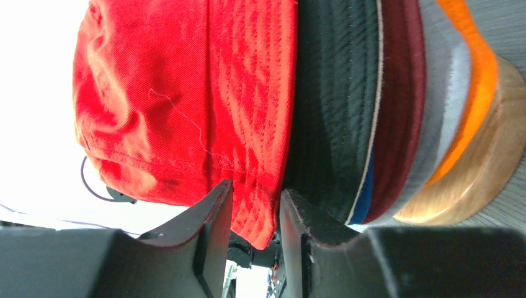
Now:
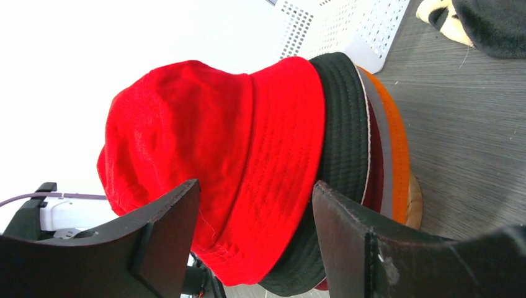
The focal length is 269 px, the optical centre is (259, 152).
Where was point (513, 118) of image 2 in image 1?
out of view
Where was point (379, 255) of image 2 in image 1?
on the gripper
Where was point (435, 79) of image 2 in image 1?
out of view
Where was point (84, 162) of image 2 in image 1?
hidden
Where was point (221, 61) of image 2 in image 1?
hidden
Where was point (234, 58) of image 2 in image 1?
hidden
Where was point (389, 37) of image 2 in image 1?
out of view
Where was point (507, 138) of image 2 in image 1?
out of view
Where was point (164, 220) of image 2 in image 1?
on the gripper
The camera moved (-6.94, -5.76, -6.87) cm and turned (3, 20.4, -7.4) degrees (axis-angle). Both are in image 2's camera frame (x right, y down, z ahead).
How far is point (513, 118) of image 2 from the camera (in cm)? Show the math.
Match in image 1: out of view, so can't triangulate
Estimated depth ≈ 24.2 cm
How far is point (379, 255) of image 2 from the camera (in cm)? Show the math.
Match in image 1: it moves with the camera, so can't triangulate
Estimated depth ≈ 6.5 cm
